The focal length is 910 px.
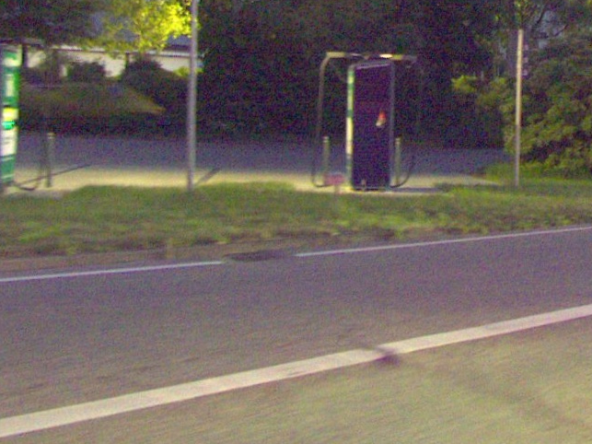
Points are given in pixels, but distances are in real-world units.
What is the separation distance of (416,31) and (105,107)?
36.7ft

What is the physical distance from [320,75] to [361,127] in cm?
1719

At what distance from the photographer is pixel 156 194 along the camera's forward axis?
1441cm

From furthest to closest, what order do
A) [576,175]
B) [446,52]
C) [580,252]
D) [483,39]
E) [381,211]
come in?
[483,39]
[446,52]
[576,175]
[381,211]
[580,252]

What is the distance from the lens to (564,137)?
20.5 m

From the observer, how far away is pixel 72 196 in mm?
13958

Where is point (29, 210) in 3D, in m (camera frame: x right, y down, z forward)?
(-3.41, -0.17, 12.36)

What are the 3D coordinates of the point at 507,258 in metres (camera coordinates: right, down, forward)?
(2.28, 0.38, 9.70)

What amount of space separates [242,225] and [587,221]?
517 cm

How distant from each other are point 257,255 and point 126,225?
6.33 ft

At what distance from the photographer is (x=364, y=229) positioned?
36.9 feet

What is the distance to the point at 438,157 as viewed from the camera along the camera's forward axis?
29482mm

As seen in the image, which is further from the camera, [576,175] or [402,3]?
[402,3]

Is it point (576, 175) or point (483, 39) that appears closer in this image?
point (576, 175)

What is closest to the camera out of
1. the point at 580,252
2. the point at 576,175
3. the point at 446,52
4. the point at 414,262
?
the point at 414,262

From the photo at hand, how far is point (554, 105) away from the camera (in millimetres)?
19927

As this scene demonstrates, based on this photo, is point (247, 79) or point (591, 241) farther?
point (247, 79)

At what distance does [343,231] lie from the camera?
10.9 metres

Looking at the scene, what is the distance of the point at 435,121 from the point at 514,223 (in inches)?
947

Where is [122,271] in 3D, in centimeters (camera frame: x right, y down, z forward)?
(-158, 43, 885)

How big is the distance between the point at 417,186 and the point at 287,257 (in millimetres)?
7644

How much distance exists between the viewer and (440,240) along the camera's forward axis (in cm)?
1101

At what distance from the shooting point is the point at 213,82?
109 ft
